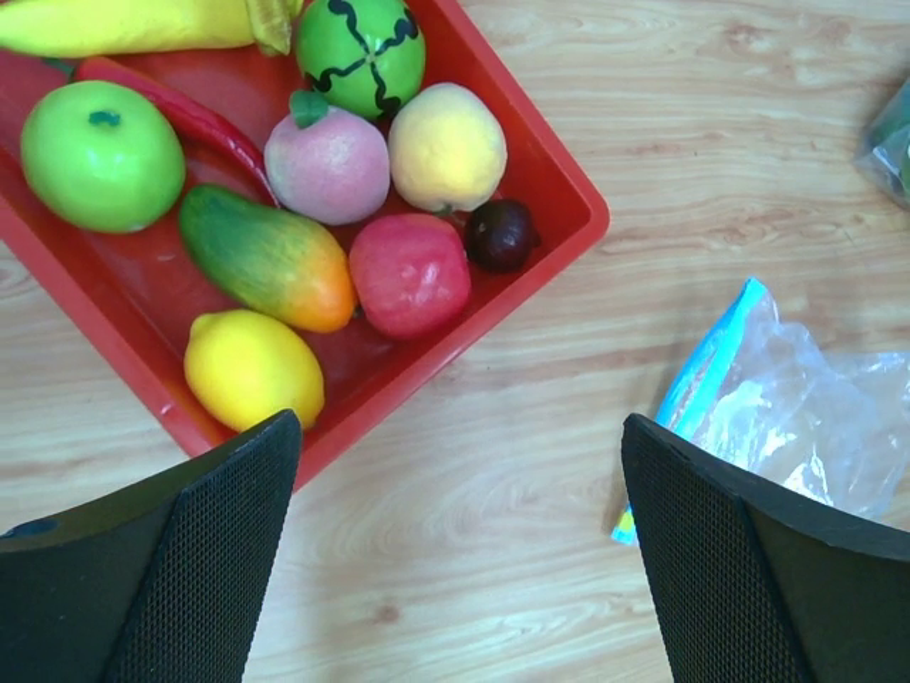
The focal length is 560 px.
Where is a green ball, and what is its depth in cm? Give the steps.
Pixel: (359, 49)
Edge pixels: (297, 59), (424, 59)
Size in pixels = 424 - 297 = 127 px
Physical size ≈ 7.7 cm
Depth = focal length · physical size / size in pixels = 560 · 7.7 / 127 = 34.0 cm
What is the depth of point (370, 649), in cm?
37.0
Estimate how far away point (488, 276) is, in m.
0.394
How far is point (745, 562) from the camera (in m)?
0.082
